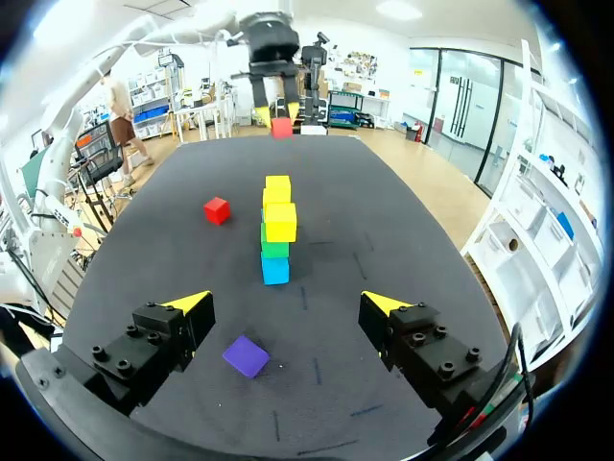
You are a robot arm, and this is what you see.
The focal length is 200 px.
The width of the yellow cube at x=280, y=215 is 3.1cm.
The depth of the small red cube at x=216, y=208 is 30.5cm.
